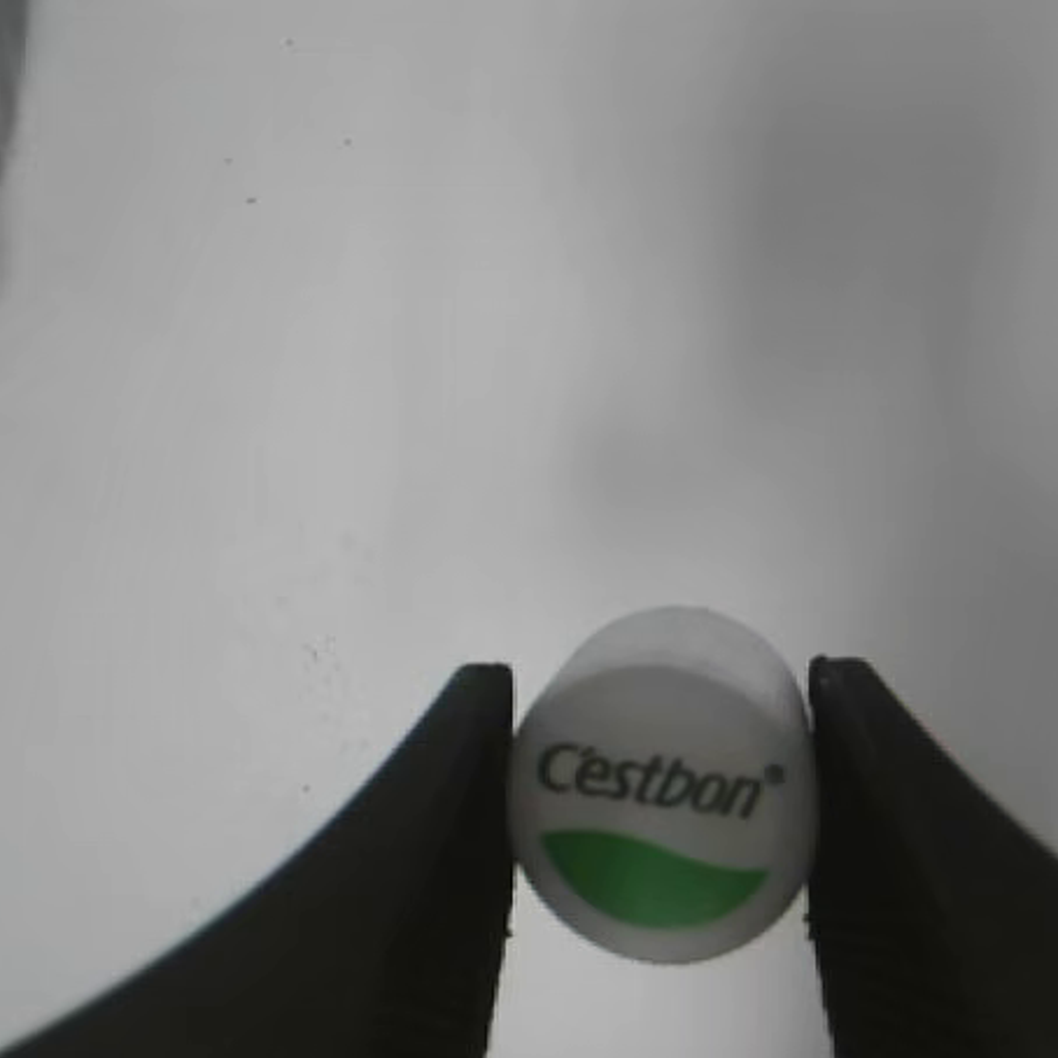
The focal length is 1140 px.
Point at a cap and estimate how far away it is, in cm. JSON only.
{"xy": [660, 814], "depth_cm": 11.1}
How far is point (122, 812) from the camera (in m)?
0.225
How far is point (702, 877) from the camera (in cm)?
11.1
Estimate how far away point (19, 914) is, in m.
0.230
